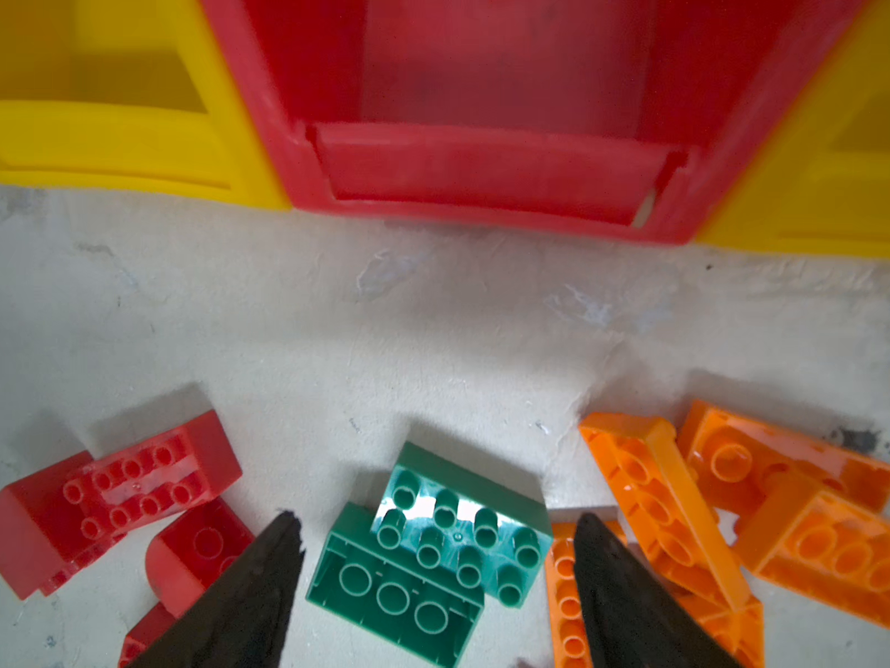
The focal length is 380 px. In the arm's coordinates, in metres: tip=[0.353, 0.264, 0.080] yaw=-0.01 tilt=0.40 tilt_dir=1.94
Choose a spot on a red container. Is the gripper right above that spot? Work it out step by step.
Red container: at (486, 173)
Where the gripper would land: (456, 441)
Offset right in the image ≈ 0.012 m
Offset up in the image ≈ 0.088 m
Image right, in the arm's axes = (cos(yaw), sin(yaw)) = (cos(-0.01), sin(-0.01)) = (1.000, -0.010)
Image up, in the arm's axes = (-sin(yaw), cos(yaw)) = (0.010, 1.000)
Move = offset right * image right + offset up * image up = 0.012 * (1.000, -0.010) + 0.088 * (0.010, 1.000) = (0.013, 0.088) m
Target = tip + move = (0.353, 0.264) + (0.013, 0.088) = (0.366, 0.352) m
Length of the move = sqrt(0.013^2 + 0.088^2) = 0.089 m
Lined up (within 0.02 m)? 0.089 >= 0.02, so no
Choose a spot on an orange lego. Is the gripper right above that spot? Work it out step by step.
Orange lego: at (562, 572)
Where the gripper would land: (456, 441)
Offset right in the image ≈ 0.042 m
Offset up in the image ≈ -0.045 m
Image right, in the arm's axes = (cos(yaw), sin(yaw)) = (cos(-0.01), sin(-0.01)) = (1.000, -0.010)
Image up, in the arm's axes = (-sin(yaw), cos(yaw)) = (0.010, 1.000)
Move = offset right * image right + offset up * image up = 0.042 * (1.000, -0.010) + (-0.045) * (0.010, 1.000) = (0.042, -0.045) m
Target = tip + move = (0.353, 0.264) + (0.042, -0.045) = (0.395, 0.219) m
Length of the move = sqrt(0.042^2 + (-0.045)^2) = 0.062 m
Lined up (within 0.02 m)? 0.062 >= 0.02, so no
